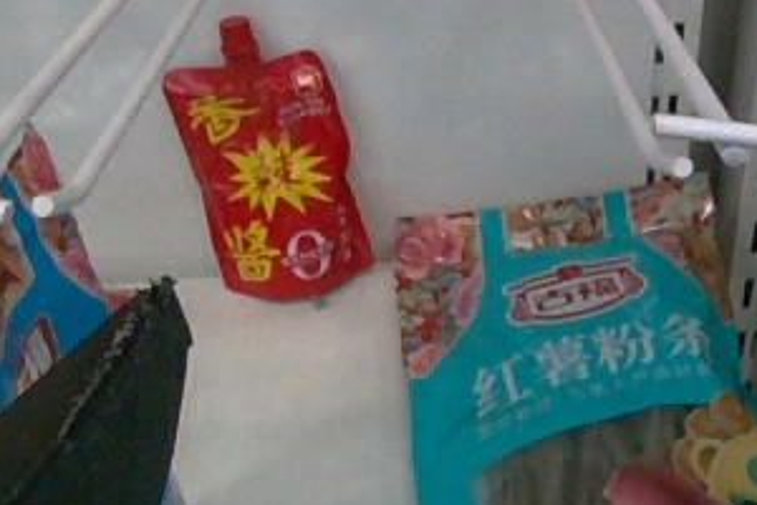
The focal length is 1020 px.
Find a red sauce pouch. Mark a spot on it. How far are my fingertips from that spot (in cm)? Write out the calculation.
Where the fingertips would meet: at (594, 335), depth ≈ 10.0 cm
Red sauce pouch: at (273, 165), depth ≈ 58.7 cm
Ahead = object depth - fingertip depth = 58.7 - 10.0 = 48.7 cm
Right of the fingertips ≈ -14.2 cm
Down from the fingertips ≈ 1.2 cm
Straight-line distance = sqrt(ahead^2 + right^2 + down^2) = sqrt(48.7^2 + (-14.2)^2 + 1.2^2) = 50.7 cm
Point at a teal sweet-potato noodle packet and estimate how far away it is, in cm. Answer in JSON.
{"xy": [647, 481], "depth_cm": 44.2}
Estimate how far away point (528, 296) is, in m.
0.57
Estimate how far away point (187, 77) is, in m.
0.56
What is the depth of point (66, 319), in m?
0.37
